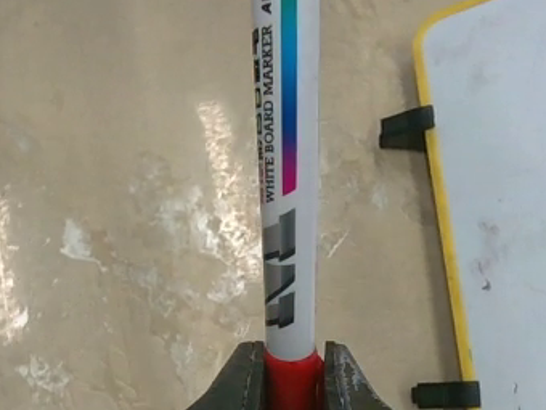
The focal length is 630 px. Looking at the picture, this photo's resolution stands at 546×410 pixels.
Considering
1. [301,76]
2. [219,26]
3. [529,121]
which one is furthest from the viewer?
[219,26]

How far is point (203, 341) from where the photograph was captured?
1.058ft

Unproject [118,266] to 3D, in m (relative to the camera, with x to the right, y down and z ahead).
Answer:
(-0.081, 0.032, 0.333)

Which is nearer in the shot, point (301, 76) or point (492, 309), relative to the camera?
point (301, 76)

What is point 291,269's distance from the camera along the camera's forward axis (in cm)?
11.3

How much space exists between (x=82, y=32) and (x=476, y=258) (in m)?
0.258

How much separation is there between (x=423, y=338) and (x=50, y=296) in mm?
197

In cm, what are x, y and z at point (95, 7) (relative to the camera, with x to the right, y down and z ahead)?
(-10.5, -11.6, 39.4)

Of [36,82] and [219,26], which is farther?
[219,26]

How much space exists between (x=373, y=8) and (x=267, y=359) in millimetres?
338

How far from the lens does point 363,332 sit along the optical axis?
334 mm

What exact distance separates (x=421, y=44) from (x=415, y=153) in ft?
0.209

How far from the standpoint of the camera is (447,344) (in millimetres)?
336

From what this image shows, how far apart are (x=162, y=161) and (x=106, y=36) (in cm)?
8.7

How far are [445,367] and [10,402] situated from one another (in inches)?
8.77

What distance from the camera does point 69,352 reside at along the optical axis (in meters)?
0.313

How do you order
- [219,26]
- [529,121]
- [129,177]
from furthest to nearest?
[219,26] > [129,177] > [529,121]

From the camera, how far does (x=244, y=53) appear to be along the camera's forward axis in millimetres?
393

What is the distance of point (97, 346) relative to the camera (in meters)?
0.316

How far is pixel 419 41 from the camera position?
1.256 ft

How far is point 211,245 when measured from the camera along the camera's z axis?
1.127 ft

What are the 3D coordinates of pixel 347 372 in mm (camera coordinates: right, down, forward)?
(15, 33, 124)

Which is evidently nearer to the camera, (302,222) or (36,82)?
(302,222)
